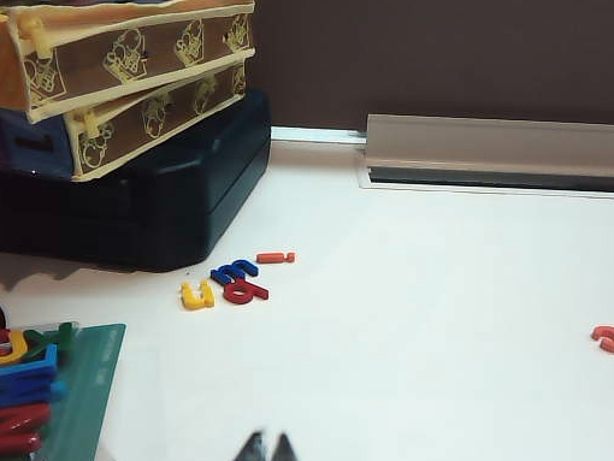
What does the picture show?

A white tabletop with colourful plastic letters scattered on it, a green mat with more letters at the left, and patterned containers stacked on a dark case behind.

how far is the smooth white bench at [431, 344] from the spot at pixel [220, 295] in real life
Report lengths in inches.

6.2

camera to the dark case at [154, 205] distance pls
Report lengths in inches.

16.0

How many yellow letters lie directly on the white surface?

There is one yellow letter lying directly on the white surface.

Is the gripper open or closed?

It looks nearly closed.

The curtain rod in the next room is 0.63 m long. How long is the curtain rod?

0.63 m

